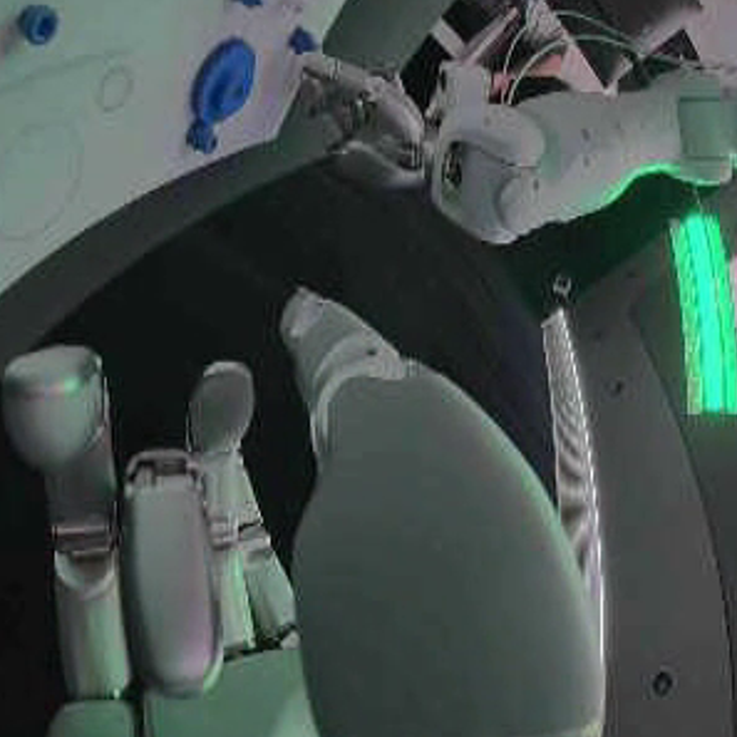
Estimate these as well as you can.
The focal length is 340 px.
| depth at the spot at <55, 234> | 0.156 meters |
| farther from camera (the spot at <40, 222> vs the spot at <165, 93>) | the spot at <165, 93> |
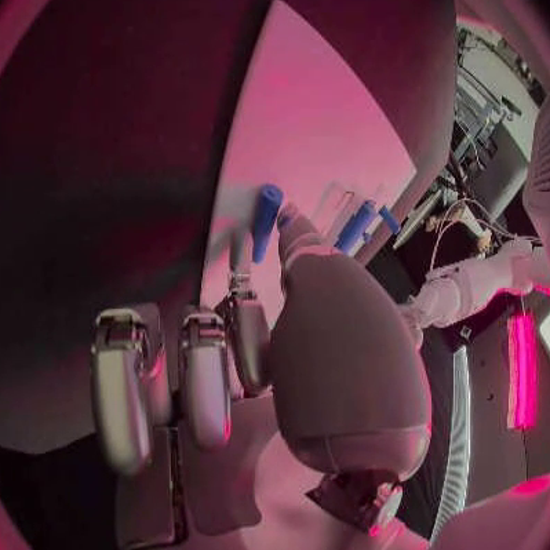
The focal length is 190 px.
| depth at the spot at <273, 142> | 0.095 meters |
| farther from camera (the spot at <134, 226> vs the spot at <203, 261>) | the spot at <203, 261> |
